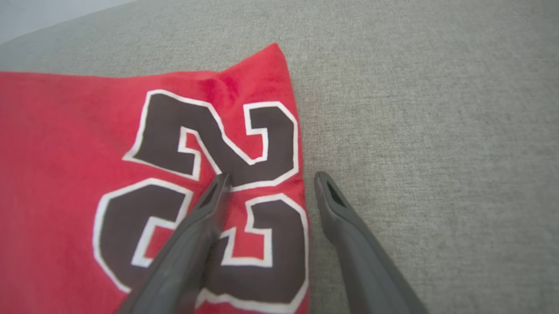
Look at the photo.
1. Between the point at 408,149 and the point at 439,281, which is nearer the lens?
the point at 439,281
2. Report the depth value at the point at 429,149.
10 centimetres
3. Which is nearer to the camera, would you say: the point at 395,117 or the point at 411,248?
the point at 411,248
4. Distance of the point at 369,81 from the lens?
12 centimetres
